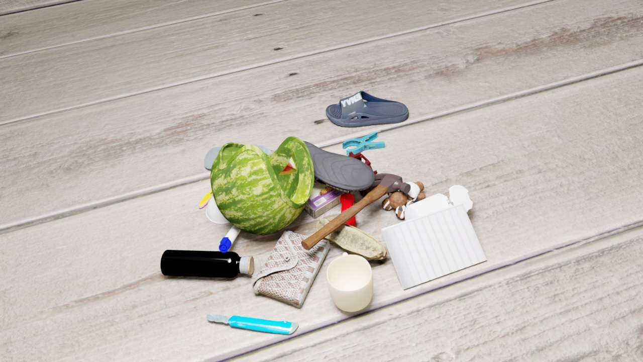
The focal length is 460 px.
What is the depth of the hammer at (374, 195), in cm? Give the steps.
Opposite edges: (301, 243), (410, 183)
Physical span across the view ≈ 29.8 cm
Span in the image = √((410 − 301)² + (243 − 183)²) = 124 px
Distance = focal length × physical span / span in the image = 460 × 29.8 / 124 = 110.5 cm
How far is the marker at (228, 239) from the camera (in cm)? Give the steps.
Opposite edges: (236, 227), (220, 251)
Physical span across the view ≈ 7.0 cm
Span in the image = √((236 − 220)² + (251 − 227)²) = 29 px
Distance = focal length × physical span / span in the image = 460 × 7.0 / 29 = 111.0 cm
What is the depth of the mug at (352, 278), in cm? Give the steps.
Opposite edges: (349, 254), (349, 312)
Physical span across the view ≈ 12.5 cm
Span in the image = 312 − 254 = 58 px
Distance = focal length × physical span / span in the image = 460 × 12.5 / 58 = 99.1 cm
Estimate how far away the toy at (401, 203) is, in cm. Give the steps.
Opposite edges: (418, 181), (389, 210)
Physical span across the view ≈ 10.7 cm
Span in the image = √((418 − 389)² + (210 − 181)²) = 41 px
Distance = focal length × physical span / span in the image = 460 × 10.7 / 41 = 120.0 cm
